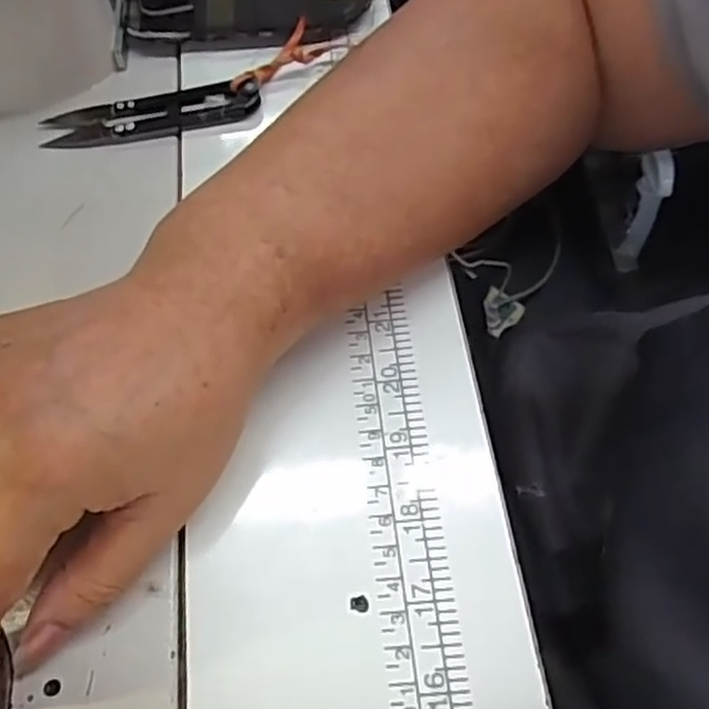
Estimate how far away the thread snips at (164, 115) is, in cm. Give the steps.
Edge pixels: (43, 145), (260, 103)
Physical span ≈ 10.3 cm
Apparent span = √((260 - 43)² + (145 - 103)²) = 221 px
Focal length ≈ 720 px
Distance from the camera = focal length · physical span / apparent span = 720 · 10.3 / 221 = 33.6 cm
